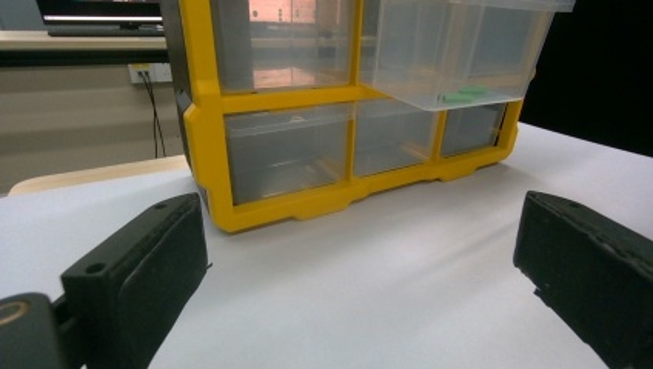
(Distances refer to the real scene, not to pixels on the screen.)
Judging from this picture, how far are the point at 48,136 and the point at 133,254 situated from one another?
5.884 ft

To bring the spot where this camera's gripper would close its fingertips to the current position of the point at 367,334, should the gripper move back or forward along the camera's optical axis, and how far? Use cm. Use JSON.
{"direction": "forward", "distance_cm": 9.5}

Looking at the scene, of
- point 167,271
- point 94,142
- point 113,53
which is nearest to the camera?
point 167,271

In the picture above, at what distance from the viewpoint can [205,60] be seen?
22.9cm

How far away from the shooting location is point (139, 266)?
2.56 inches

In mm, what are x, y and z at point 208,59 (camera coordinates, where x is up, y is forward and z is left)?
(87, 229, 81)

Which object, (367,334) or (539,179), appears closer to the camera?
(367,334)

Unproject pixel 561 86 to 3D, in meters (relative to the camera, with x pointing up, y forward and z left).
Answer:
(0.305, 1.030, -0.729)

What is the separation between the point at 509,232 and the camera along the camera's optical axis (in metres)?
0.312

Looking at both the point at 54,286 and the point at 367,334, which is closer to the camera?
the point at 367,334

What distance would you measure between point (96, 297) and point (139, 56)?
1.709 m

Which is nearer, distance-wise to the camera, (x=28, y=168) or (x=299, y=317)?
(x=299, y=317)

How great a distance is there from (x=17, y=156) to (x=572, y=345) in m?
1.892

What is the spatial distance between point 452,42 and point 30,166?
1815 millimetres

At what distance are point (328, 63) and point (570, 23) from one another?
1.059m

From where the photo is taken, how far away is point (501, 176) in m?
0.424

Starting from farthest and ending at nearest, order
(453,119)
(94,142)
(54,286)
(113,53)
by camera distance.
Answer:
1. (94,142)
2. (113,53)
3. (453,119)
4. (54,286)

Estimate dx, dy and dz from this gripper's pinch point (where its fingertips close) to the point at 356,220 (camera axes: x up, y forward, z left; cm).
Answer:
(-2.7, 21.0, -1.9)

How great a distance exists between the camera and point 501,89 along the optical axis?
0.278 metres

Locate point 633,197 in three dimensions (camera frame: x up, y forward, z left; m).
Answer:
(-0.015, 0.383, -0.354)

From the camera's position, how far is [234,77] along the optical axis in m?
0.249

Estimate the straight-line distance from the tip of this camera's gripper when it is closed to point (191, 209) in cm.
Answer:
5.2

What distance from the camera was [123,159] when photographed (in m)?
1.599

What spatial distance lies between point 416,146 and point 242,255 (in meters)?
0.223

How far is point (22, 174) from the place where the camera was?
1430 mm

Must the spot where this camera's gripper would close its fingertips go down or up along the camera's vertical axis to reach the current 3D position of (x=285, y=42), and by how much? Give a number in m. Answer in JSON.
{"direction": "up", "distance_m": 0.117}

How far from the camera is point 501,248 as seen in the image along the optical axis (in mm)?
291
